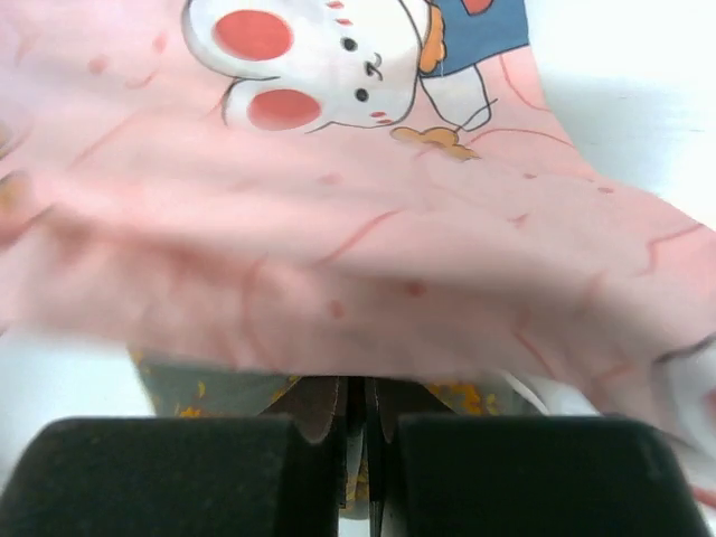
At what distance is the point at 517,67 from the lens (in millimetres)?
157

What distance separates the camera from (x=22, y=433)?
423 millimetres

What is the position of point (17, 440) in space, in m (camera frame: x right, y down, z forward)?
(-0.342, 0.167, 0.431)

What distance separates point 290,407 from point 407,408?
0.02 m

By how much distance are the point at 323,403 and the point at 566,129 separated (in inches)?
5.28

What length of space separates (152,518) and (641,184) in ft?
0.56

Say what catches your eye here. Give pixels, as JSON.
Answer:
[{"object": "pillow", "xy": [201, 394]}, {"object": "draped pillowcase", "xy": [358, 223]}]

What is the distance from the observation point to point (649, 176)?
149 millimetres

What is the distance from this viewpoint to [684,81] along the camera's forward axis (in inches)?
5.55

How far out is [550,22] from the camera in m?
0.16

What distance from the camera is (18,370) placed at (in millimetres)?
408

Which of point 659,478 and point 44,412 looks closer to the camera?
point 659,478

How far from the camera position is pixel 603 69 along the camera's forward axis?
151 millimetres

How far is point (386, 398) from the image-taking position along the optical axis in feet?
0.29

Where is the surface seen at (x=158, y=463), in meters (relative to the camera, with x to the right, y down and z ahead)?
(-0.015, 0.014, 0.032)

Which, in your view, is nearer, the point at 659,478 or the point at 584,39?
the point at 659,478

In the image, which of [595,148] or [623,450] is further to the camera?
[595,148]
